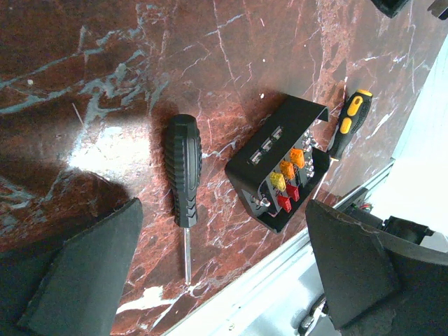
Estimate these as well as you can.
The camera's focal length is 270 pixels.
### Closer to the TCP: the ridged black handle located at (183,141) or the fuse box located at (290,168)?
the ridged black handle

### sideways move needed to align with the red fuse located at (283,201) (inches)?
right: 2.2 inches

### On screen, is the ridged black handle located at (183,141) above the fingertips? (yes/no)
yes

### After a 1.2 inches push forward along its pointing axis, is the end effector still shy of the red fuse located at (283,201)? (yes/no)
yes

